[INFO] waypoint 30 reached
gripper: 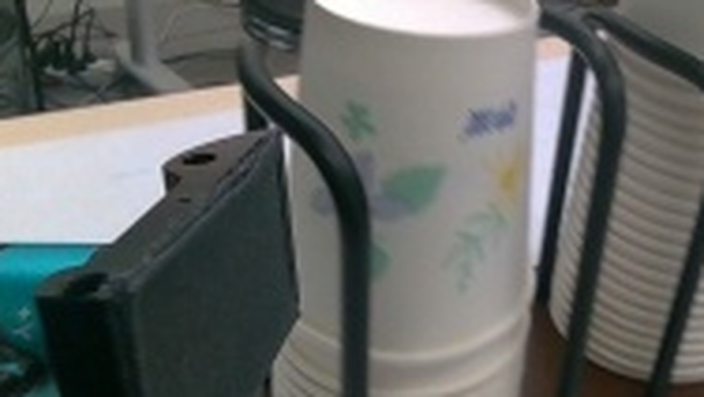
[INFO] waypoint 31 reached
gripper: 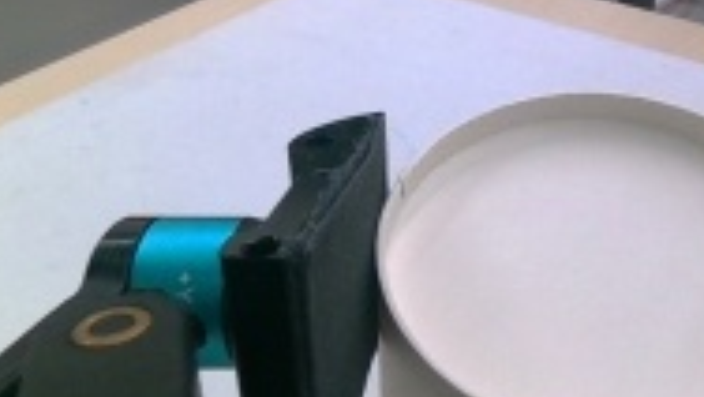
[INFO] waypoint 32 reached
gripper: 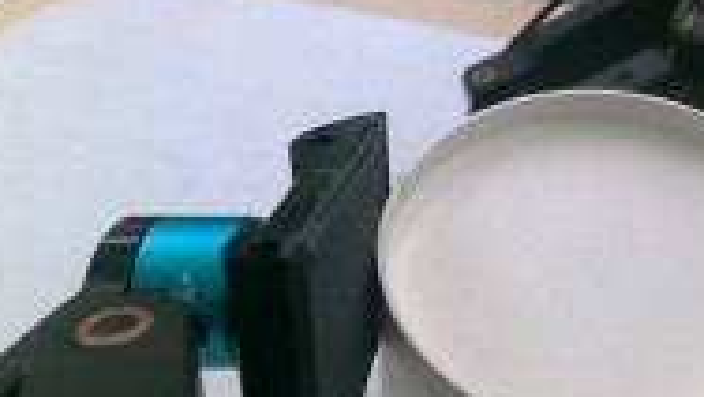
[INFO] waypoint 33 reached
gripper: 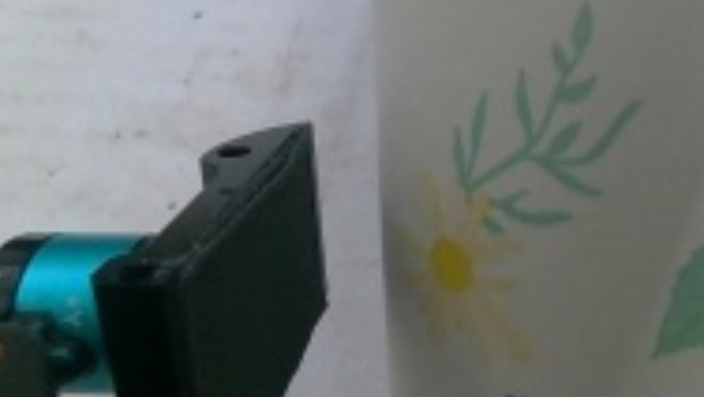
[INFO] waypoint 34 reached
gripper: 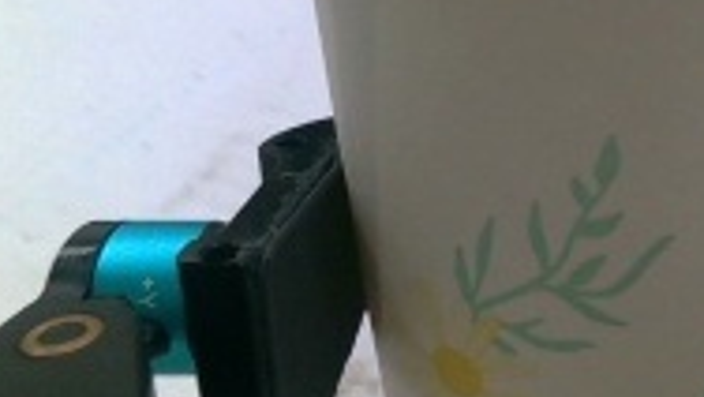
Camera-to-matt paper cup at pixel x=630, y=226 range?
6.6 centimeters
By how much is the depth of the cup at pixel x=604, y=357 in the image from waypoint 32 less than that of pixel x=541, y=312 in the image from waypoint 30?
21.5 centimeters
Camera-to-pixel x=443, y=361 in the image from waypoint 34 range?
8.2 centimeters
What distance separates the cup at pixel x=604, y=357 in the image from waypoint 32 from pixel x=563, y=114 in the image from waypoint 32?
3.6 centimeters
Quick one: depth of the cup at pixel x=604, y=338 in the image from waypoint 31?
7.9 centimeters
